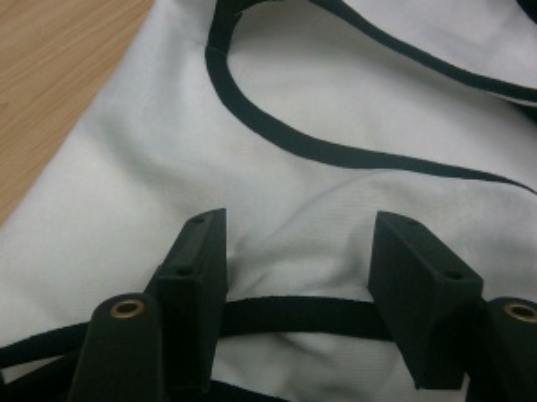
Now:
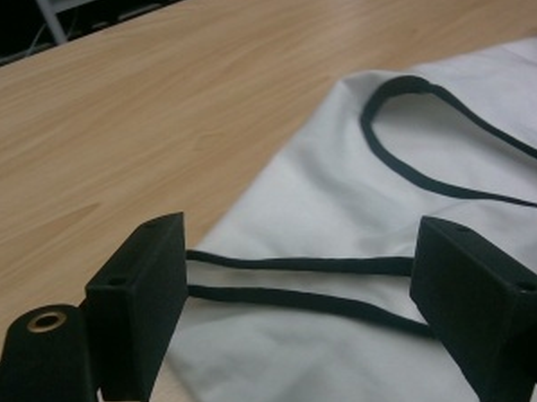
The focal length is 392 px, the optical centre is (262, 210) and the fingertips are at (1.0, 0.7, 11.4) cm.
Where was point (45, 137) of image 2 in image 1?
out of view
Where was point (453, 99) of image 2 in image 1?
[333, 2]
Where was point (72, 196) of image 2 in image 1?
out of view
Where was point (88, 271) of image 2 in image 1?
out of view
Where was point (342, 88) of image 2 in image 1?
[167, 5]
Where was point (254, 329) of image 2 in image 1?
out of view
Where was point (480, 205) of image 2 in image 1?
[376, 182]
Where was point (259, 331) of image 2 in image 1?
out of view
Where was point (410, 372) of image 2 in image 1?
out of view
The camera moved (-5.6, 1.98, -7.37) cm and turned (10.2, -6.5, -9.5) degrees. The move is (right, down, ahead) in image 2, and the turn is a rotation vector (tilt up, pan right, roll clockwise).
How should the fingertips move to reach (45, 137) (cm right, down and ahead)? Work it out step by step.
Match in image 1: out of view, so can't triangulate
Depth by eye ≈ 25.3 cm
Right of the camera = (x - centre x) * depth / focal length = (45 - 262) * 25.3 / 392 = -14.0 cm
Down from the camera = (y - centre y) * depth / focal length = (137 - 210) * 25.3 / 392 = -4.7 cm
Offset = (right, down, depth) - fingertips = (-14.0, -4.7, 25.3) - (1.0, 0.7, 11.4) = (-15.0, -5.4, 13.9) cm
Between the fingers? no
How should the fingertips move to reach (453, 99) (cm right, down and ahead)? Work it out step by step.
Match in image 1: (333, 2)
Lens distortion: small
With the camera's turn undone = (333, 2) rotated by (-10.2, 6.5, 9.5) degrees = (400, 97)
Parallax in x = 400 - 453 = -53 px
Pixels from centre = 400 - 262 = 138 px
Depth = (focal length * move right - pixels from centre * move ahead) / parallax = (392 * (-5.6) - 138 * (-7.37)) / (-53) = (-2195.2 - (-1017.06)) / (-53) = -1178.14 / (-53) = 22.2 cm
Right of the camera ≈ 11.0 cm
Down from the camera ≈ -6.4 cm
Offset = (right, down, depth) - fingertips = (11.0, -6.4, 22.2) - (1.0, 0.7, 11.4) = (10.0, -7.1, 10.8) cm
Between the fingers? no
